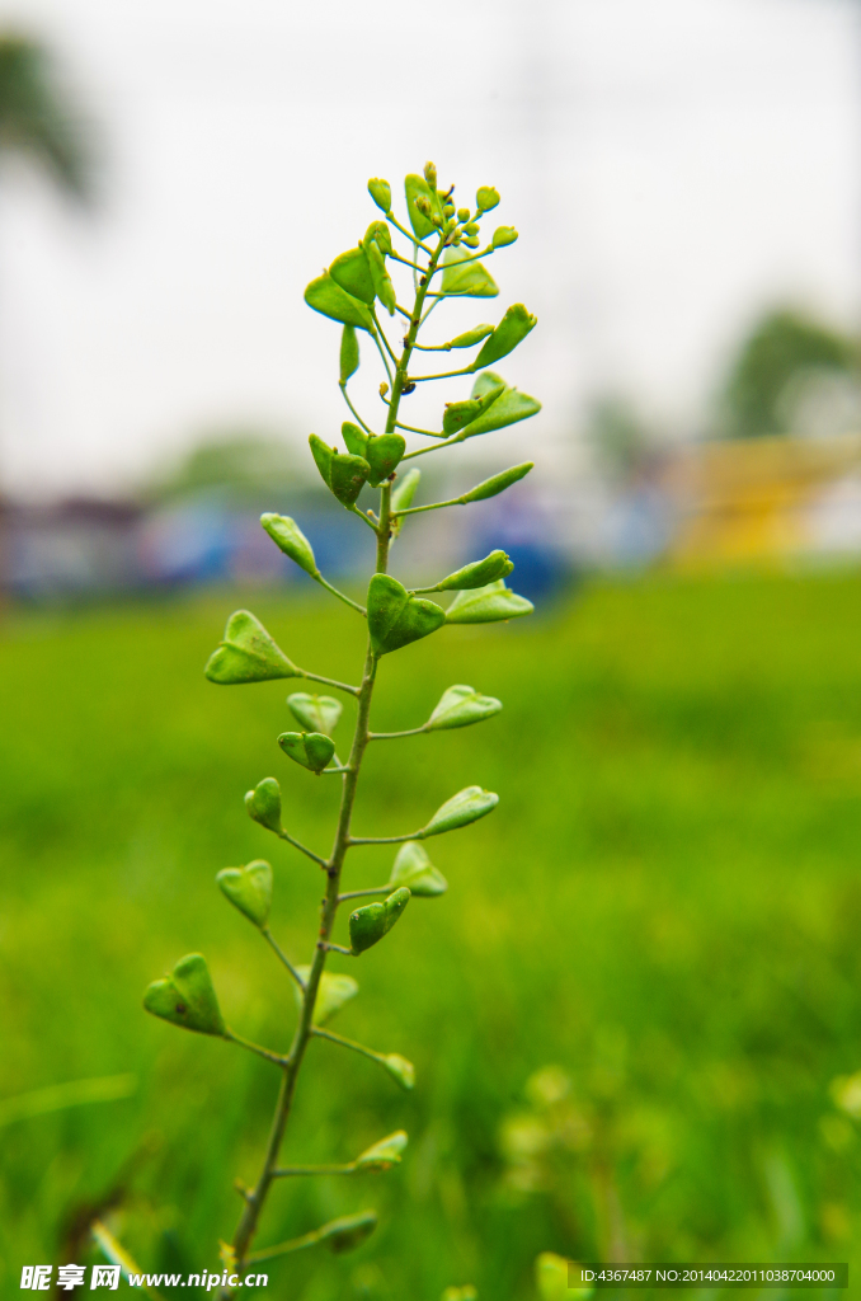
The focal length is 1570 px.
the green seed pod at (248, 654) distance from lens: 5 in.
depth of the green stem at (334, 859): 5 in.
